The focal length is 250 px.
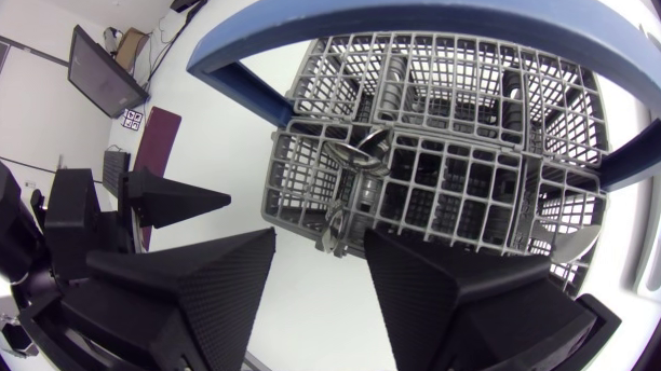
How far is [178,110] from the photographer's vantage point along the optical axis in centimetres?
47.6

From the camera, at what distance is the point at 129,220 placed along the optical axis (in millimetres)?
136

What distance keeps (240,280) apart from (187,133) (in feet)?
1.530

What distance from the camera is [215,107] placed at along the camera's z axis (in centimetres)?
40.3

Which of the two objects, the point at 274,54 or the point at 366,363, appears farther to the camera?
the point at 274,54

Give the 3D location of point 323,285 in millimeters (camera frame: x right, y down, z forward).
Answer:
(-7, 115, 266)

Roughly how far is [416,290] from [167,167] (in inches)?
21.83

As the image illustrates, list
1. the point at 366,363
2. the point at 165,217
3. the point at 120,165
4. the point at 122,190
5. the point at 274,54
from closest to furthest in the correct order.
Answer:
1. the point at 122,190
2. the point at 165,217
3. the point at 366,363
4. the point at 274,54
5. the point at 120,165

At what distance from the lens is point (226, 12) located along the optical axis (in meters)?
0.471

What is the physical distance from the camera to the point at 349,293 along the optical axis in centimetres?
25.1

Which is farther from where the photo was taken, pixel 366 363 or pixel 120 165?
pixel 120 165

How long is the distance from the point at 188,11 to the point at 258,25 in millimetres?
970

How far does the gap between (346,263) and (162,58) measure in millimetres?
875

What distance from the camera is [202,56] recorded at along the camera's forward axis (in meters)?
0.070

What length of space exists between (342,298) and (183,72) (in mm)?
630

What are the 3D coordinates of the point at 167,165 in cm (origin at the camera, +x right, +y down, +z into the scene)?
(-36.2, -3.9, 46.1)

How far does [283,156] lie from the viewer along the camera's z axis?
0.167 meters

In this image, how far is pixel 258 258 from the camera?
0.324ft

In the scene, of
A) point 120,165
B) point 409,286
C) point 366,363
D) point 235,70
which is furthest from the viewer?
point 120,165

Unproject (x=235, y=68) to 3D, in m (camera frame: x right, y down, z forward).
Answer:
(-0.044, -0.055, 0.100)

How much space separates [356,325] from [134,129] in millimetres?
829

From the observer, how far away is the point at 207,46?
0.068m

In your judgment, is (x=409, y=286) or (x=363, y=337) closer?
(x=409, y=286)
